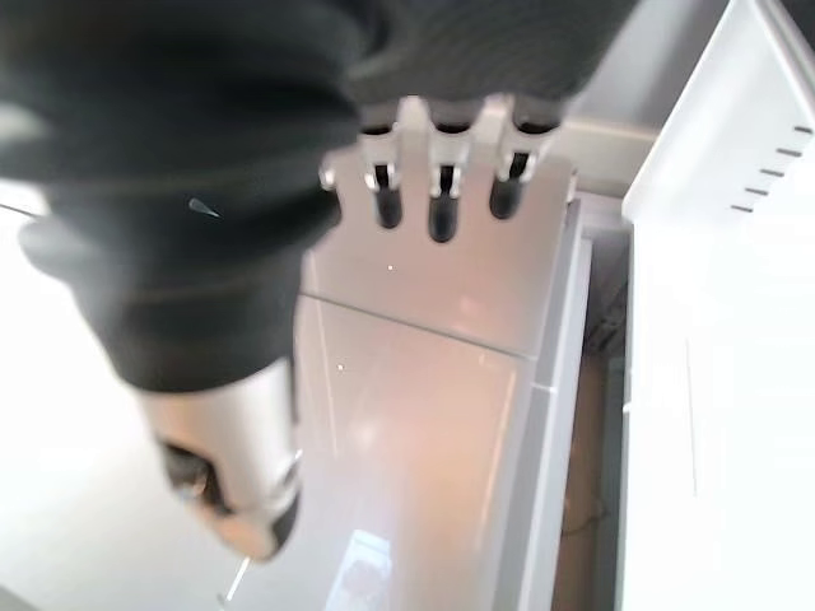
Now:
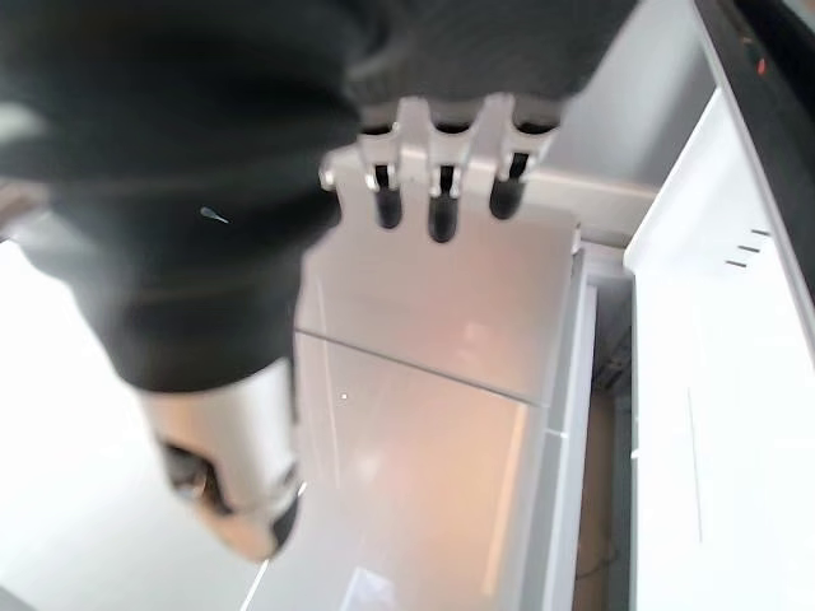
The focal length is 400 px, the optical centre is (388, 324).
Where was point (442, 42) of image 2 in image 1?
on the gripper
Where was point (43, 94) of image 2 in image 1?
on the gripper
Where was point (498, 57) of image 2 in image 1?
on the gripper
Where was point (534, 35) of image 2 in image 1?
on the gripper
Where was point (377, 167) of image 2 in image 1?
on the gripper
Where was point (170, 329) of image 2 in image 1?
on the gripper
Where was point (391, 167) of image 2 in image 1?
on the gripper
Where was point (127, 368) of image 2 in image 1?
on the gripper
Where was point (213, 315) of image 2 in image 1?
on the gripper
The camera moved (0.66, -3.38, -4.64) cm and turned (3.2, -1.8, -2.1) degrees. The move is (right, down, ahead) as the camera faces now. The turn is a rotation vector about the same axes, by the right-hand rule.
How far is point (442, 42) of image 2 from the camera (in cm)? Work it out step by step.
In image 1: it moves with the camera, so can't triangulate
Depth ≈ 6.4 cm
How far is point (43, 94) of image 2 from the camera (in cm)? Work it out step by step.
In image 1: it moves with the camera, so can't triangulate
Depth ≈ 4.2 cm
